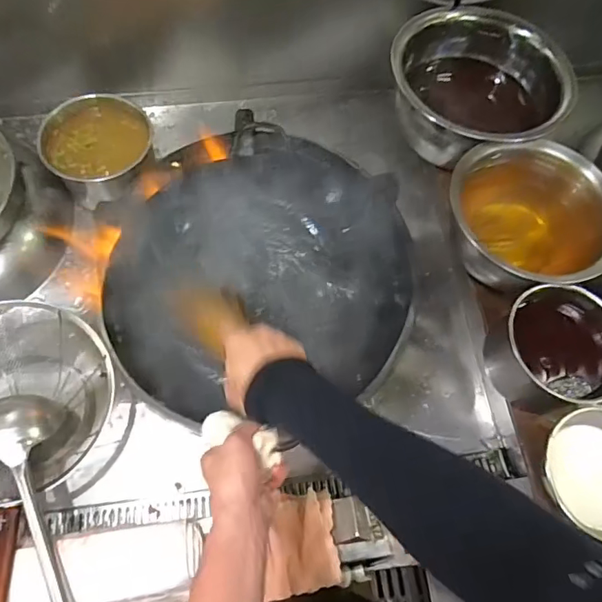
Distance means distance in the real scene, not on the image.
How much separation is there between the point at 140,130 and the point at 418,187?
0.533 meters

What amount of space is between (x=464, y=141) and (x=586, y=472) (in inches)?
21.20

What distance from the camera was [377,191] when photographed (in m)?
0.813

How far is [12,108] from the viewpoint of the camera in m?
1.100

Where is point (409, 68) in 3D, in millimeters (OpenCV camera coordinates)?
(195, -417, 889)

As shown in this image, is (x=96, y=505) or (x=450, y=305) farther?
(x=450, y=305)

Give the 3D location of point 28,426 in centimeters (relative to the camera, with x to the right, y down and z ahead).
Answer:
(-39.3, 18.1, 71.4)

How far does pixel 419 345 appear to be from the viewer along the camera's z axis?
849 mm

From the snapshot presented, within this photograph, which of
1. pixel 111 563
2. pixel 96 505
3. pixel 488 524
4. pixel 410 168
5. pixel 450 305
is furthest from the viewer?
pixel 410 168

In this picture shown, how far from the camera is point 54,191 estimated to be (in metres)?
0.908

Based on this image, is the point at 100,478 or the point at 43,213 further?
the point at 43,213

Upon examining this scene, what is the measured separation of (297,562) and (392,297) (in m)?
0.373

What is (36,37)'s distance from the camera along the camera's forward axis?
104.1cm

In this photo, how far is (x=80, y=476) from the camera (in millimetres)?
744

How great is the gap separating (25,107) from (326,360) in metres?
0.920

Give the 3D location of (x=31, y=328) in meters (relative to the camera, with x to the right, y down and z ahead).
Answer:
(-0.439, 0.044, 0.806)

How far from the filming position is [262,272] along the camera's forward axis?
31.95 inches

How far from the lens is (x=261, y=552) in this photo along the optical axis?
0.467m

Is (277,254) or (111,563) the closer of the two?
(111,563)

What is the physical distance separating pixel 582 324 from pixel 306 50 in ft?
2.950

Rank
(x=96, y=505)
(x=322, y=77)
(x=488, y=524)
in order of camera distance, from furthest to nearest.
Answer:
1. (x=322, y=77)
2. (x=96, y=505)
3. (x=488, y=524)

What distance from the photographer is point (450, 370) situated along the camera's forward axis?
848 millimetres

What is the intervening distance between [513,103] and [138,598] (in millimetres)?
1018
